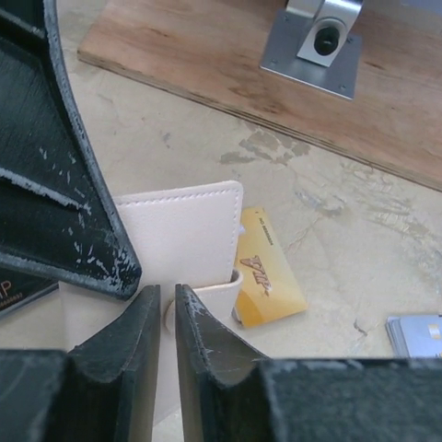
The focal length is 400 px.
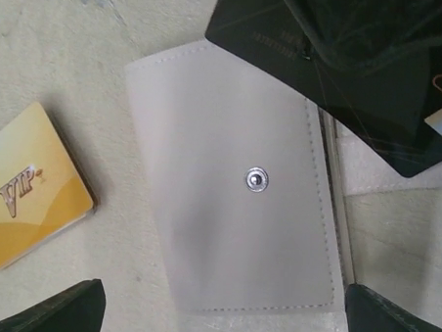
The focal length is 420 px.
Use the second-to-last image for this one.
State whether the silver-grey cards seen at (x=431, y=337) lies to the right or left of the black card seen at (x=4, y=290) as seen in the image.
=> right
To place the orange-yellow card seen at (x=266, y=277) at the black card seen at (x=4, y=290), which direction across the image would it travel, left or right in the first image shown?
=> left
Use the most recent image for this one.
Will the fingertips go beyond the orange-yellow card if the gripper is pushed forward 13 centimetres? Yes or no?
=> yes
